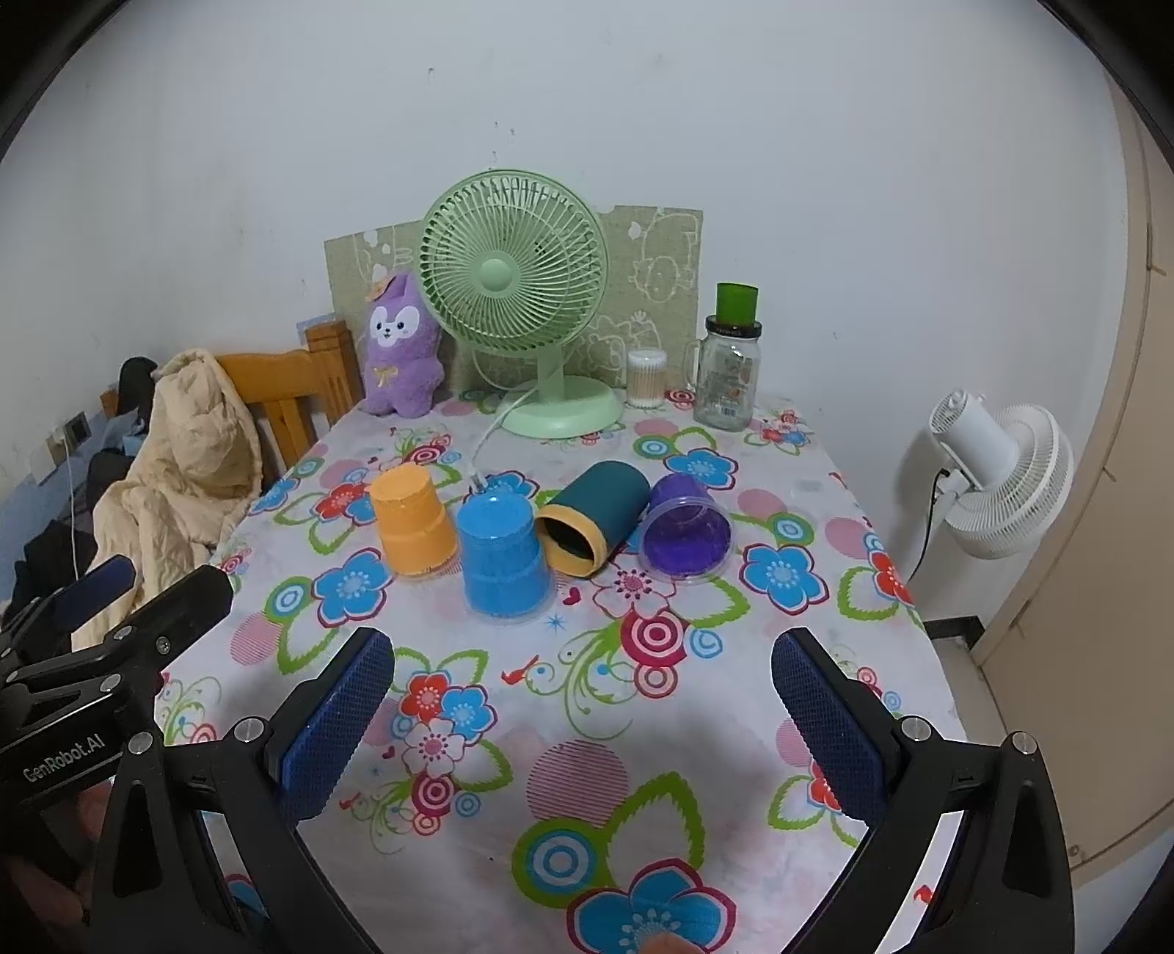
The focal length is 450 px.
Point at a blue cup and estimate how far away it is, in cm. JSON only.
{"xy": [505, 562], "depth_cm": 29.7}
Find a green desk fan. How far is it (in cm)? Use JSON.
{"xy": [518, 287], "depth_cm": 41.2}
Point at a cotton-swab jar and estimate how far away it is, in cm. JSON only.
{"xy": [648, 379], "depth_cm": 60.1}
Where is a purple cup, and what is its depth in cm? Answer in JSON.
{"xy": [687, 534], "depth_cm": 35.9}
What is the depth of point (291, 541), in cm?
40.4
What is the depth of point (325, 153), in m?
0.47
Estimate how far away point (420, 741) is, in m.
0.24
